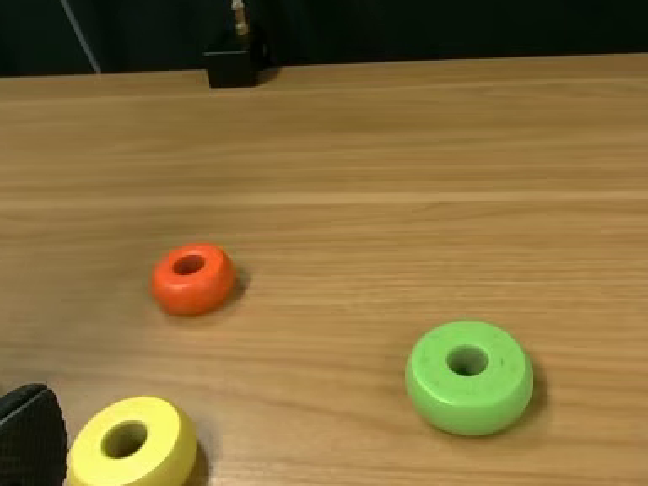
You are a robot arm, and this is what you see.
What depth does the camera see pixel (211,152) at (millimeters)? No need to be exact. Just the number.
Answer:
501
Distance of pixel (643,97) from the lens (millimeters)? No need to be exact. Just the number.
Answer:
484
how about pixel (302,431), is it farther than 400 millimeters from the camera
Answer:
No
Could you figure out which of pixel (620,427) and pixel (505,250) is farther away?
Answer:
pixel (505,250)
